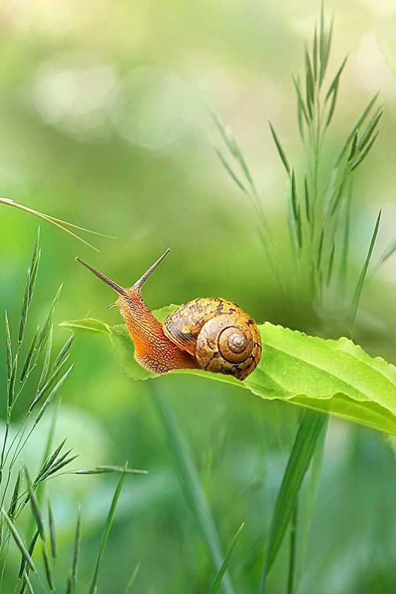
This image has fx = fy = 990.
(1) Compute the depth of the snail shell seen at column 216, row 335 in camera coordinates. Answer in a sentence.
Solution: The snail shell seen at column 216, row 335 sits about 200 millimeters away.
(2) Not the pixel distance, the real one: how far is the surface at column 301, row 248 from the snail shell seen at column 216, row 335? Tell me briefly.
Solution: approx 29 millimeters
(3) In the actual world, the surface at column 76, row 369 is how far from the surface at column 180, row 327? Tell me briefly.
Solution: Around 76 millimeters.
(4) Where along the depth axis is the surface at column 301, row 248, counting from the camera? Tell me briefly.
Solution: Estimated at 182 millimeters.
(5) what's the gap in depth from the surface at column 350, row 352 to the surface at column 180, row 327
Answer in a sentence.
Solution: That's about 55 millimeters.
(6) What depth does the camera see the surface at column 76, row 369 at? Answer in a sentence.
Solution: It's about 275 millimeters away.
